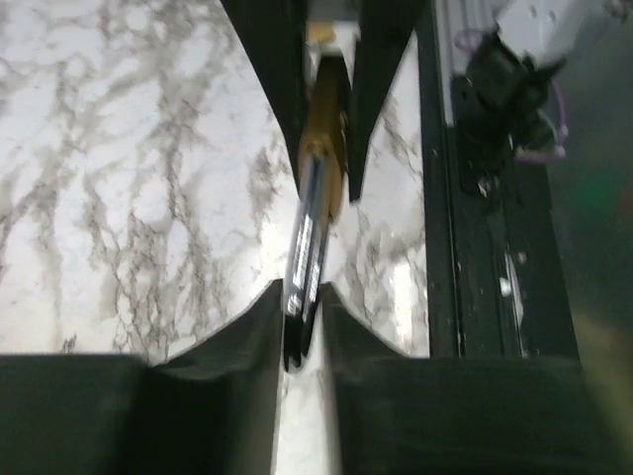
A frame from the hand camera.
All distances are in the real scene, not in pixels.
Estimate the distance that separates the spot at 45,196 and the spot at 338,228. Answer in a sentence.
From the spot at 45,196 to the spot at 338,228 it is 37.0 cm.

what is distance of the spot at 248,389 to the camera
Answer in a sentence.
The spot at 248,389 sits 7.0 cm from the camera.

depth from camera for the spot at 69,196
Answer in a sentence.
The spot at 69,196 has a depth from the camera of 48.2 cm.

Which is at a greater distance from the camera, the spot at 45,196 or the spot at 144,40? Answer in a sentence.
Between the spot at 45,196 and the spot at 144,40, the one lying at greater depth is the spot at 144,40.

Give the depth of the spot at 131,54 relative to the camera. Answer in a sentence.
The picture puts the spot at 131,54 at a depth of 58.2 cm.

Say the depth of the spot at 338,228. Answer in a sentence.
Looking through the camera, the spot at 338,228 is about 47.0 cm away.

